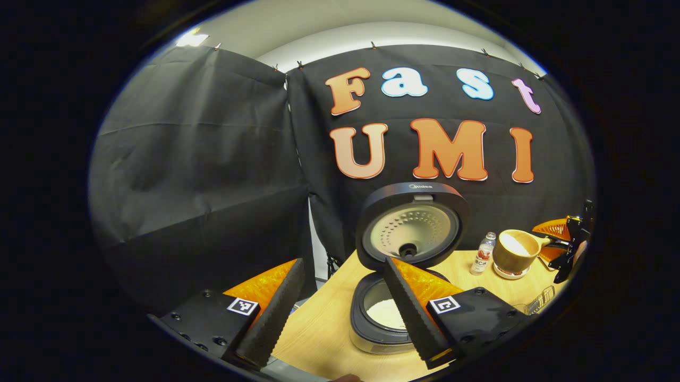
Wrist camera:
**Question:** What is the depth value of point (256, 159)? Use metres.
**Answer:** It's about 0.755 m away.

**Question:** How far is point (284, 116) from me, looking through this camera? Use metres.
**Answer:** Roughly 0.989 m.

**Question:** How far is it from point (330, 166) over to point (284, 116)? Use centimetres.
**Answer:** I get 50.3 cm.

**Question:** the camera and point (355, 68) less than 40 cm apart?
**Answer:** Nope

